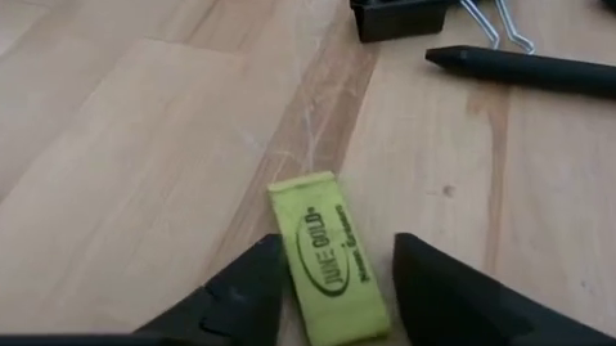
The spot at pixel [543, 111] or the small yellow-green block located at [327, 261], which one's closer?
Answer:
small yellow-green block located at [327, 261]
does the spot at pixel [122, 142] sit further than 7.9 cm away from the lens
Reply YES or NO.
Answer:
YES
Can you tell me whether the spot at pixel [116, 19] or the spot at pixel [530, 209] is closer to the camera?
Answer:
spot at pixel [530, 209]
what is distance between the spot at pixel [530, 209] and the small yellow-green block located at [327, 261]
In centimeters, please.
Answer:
4.8
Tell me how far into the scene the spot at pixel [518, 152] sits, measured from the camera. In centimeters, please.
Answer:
10.1
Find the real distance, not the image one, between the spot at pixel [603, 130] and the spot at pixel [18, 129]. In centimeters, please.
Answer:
15.0
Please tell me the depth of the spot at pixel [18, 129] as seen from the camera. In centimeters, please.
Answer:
10.7
